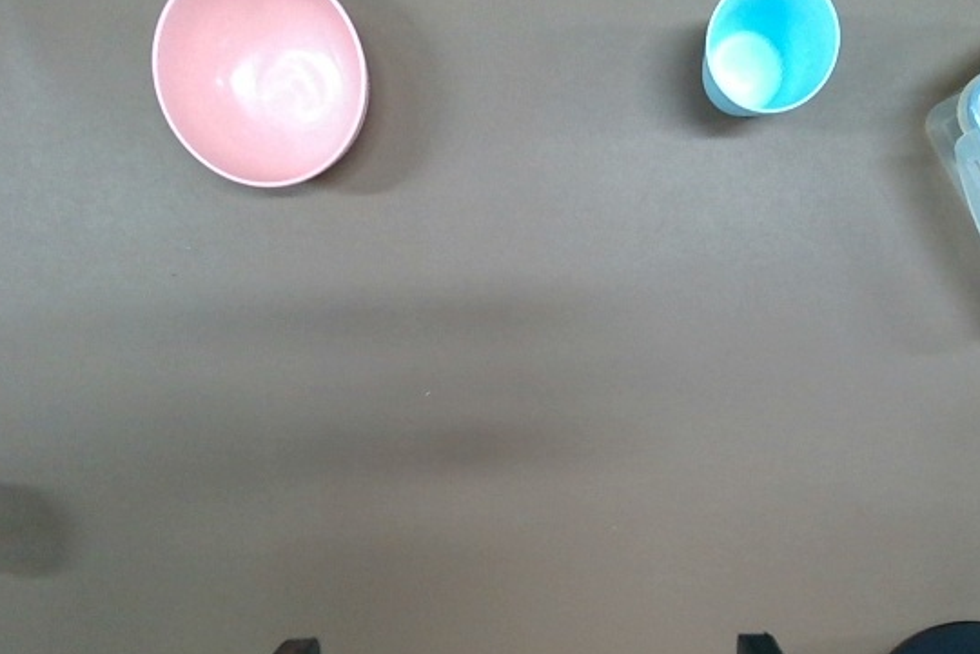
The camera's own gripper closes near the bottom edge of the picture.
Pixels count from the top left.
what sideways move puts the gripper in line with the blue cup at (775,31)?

0.142 m to the right

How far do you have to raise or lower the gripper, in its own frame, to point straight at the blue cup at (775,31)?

0.257 m up

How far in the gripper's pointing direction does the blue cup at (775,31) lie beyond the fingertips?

0.323 m

